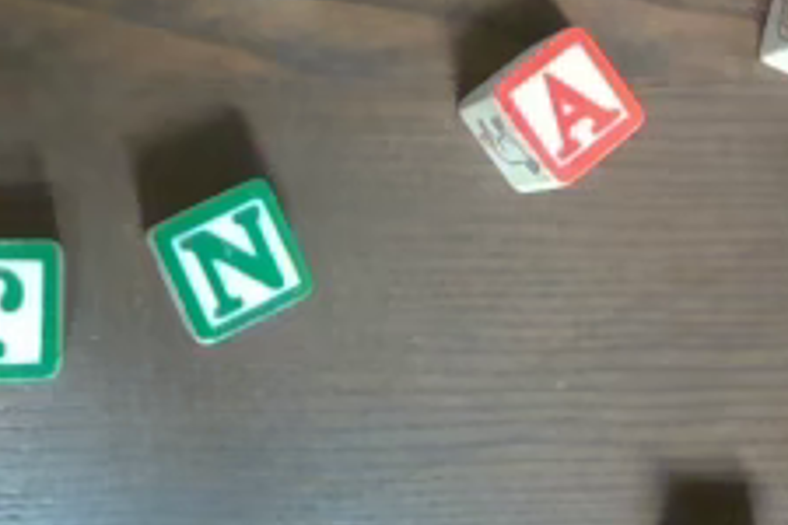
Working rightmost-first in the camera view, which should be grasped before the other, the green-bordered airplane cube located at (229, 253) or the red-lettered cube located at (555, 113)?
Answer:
The red-lettered cube
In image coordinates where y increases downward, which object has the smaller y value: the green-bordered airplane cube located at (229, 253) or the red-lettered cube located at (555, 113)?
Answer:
The red-lettered cube
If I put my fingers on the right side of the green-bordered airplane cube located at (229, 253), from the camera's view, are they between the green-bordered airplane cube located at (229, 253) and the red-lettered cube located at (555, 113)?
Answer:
Yes
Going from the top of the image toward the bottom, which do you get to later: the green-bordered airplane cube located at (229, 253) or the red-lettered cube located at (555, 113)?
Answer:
The green-bordered airplane cube
